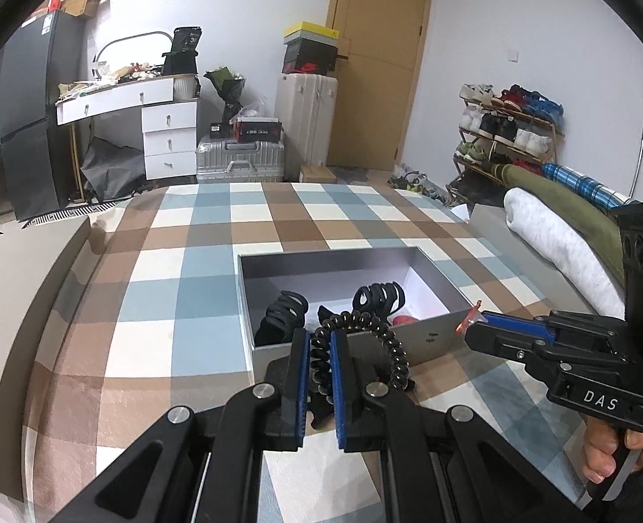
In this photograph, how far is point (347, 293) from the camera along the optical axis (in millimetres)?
279

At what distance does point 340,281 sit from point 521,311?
281mm

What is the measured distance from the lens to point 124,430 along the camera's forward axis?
13.0cm

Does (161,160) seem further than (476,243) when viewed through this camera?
Yes

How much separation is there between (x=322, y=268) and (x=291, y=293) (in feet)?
0.157

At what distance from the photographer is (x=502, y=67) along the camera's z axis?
1172 mm

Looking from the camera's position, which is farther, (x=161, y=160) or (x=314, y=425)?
(x=161, y=160)

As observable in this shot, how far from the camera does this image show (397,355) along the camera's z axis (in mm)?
127

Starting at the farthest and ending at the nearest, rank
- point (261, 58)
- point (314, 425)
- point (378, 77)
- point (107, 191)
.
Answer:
point (378, 77) → point (261, 58) → point (107, 191) → point (314, 425)

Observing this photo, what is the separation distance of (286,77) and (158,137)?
873 mm

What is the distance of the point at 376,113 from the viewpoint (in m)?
2.092

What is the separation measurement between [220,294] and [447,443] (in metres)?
0.252

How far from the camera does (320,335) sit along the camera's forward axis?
0.130 meters

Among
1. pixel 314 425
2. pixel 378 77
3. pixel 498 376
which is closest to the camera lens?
pixel 314 425

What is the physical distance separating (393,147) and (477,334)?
252.2cm

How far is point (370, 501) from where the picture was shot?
0.125m

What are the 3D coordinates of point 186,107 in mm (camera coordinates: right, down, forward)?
(-764, -886, 1246)

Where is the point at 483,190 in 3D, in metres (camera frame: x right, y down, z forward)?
(1.006, -0.451, 1.456)

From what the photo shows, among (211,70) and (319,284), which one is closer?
(319,284)

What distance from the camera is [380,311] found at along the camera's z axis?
0.763ft

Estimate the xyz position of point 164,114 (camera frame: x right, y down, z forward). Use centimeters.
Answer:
(-89.1, -84.7, 121.7)

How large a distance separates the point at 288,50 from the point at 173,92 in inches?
33.24

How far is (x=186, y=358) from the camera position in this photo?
0.198 metres
